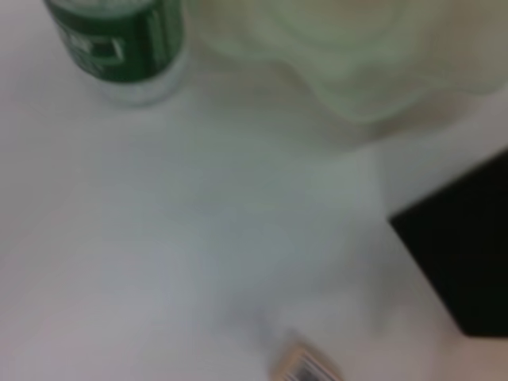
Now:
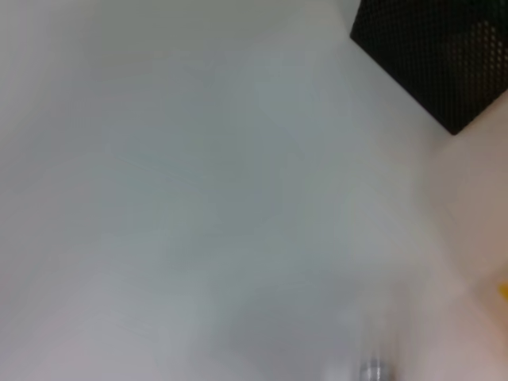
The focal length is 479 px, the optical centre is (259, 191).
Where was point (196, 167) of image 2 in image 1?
[228, 313]
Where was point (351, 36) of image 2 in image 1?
[390, 220]
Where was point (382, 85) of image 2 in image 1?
[409, 271]
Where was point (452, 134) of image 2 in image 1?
[462, 333]
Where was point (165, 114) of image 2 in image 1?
[210, 255]
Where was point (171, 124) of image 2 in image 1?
[213, 265]
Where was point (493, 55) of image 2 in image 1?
out of view
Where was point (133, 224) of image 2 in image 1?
[160, 359]
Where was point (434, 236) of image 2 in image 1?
out of view
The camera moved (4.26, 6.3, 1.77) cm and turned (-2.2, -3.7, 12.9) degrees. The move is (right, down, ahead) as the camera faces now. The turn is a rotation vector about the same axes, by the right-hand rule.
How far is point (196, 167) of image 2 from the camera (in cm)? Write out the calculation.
Same point in image 1: (228, 313)
Lens distortion: small
With the camera's turn undone = (228, 313) rotated by (2.2, 3.7, -12.9) degrees = (285, 294)
Parallax in y = 294 - 167 = 127 px
Pixels from centre = 294 - 191 = 103 px
Depth = (focal length * move down - pixels from centre * move ahead) / parallax = (479 * 6.3 - 103 * 1.77) / 127 = (3017.7 - 182.31) / 127 = 2835.39 / 127 = 22.3 cm
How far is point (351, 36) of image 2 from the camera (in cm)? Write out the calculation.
Same point in image 1: (390, 220)
Lens distortion: small
With the camera's turn undone = (390, 220) rotated by (2.2, 3.7, -12.9) degrees = (425, 168)
Parallax in y = 168 - 36 = 132 px
Pixels from centre = 168 - 191 = -23 px
Depth = (focal length * move down - pixels from centre * move ahead) / parallax = (479 * 6.3 - (-23) * 1.77) / 132 = (3017.7 - (-40.71)) / 132 = 3058.41 / 132 = 23.2 cm
